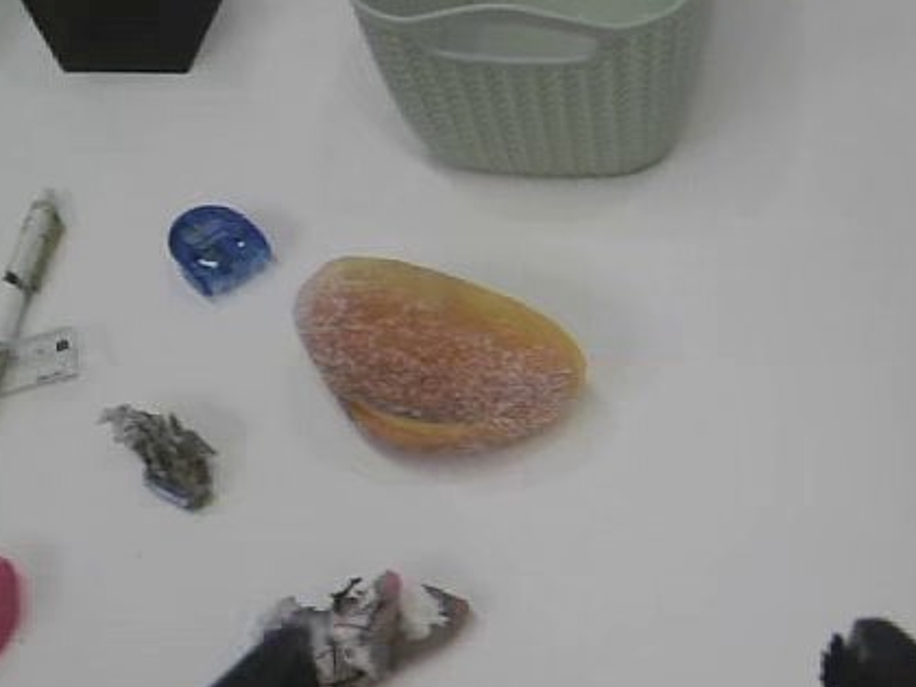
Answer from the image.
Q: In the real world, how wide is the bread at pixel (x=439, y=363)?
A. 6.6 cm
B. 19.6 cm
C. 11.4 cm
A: A
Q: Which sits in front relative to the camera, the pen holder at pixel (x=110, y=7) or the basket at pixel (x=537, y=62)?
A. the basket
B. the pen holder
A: A
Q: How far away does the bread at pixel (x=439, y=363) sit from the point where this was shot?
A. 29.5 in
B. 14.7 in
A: B
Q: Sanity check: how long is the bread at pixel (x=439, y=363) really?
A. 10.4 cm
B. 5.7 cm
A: A
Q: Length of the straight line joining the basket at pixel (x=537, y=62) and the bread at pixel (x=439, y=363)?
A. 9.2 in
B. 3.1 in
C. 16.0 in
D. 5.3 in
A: D
